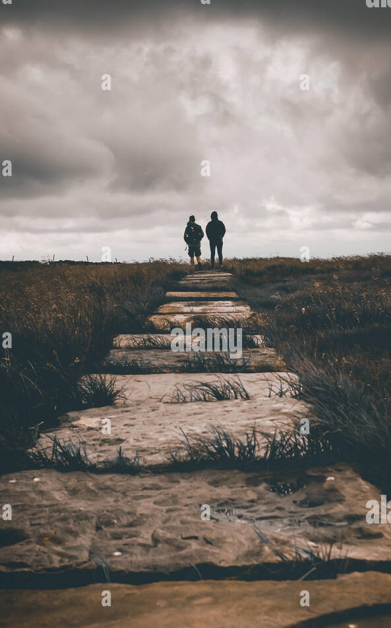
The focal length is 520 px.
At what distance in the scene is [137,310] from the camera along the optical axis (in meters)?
5.84

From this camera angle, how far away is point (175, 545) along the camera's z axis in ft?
4.83

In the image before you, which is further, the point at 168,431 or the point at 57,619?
the point at 168,431

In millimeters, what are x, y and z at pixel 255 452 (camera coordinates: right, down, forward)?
(245, 563, 2084)

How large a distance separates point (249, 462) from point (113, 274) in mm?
8963

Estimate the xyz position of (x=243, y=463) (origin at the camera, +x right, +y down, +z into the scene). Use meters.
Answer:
(0.19, 0.60, 2.04)

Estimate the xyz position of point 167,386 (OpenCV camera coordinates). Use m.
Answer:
(-0.18, 0.45, 3.24)

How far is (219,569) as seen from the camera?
137cm

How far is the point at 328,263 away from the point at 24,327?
39.3 feet

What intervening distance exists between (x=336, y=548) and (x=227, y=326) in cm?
364

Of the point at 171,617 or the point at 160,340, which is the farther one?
the point at 160,340

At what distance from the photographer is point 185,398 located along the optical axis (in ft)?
9.68

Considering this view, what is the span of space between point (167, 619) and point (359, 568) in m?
0.56

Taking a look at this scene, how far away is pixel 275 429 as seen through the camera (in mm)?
2282

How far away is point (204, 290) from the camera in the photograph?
9.18m

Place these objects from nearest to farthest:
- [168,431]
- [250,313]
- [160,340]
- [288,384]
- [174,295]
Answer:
[168,431]
[288,384]
[160,340]
[250,313]
[174,295]

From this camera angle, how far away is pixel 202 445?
211 centimetres

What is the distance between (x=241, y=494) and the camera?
1786mm

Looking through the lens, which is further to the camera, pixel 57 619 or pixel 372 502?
pixel 372 502

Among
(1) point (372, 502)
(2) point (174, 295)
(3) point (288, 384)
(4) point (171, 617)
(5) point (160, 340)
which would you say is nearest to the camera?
(4) point (171, 617)

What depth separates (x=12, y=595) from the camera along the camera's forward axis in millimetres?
1303

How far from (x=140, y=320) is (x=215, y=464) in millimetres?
3646

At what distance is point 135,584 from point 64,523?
38cm
